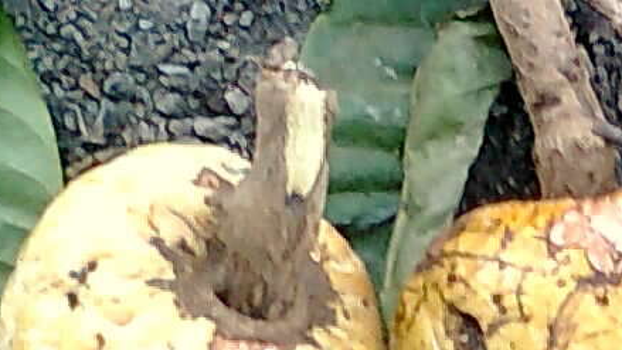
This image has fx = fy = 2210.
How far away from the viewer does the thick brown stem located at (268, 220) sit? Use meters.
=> About 0.432 meters.
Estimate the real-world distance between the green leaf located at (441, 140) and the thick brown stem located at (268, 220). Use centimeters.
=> About 7.0 centimeters.
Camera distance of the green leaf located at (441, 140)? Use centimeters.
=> About 49.0 centimeters.
